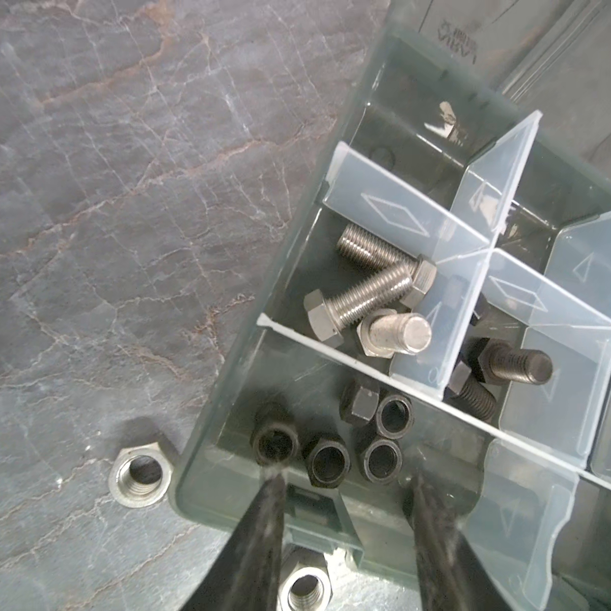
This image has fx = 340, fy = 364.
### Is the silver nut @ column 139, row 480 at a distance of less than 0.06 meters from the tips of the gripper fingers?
no

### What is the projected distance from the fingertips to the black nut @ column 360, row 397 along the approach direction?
0.059 meters

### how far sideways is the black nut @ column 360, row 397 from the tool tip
right 0.006 meters

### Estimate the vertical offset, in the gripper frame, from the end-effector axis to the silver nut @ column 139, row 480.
down 0.047 meters

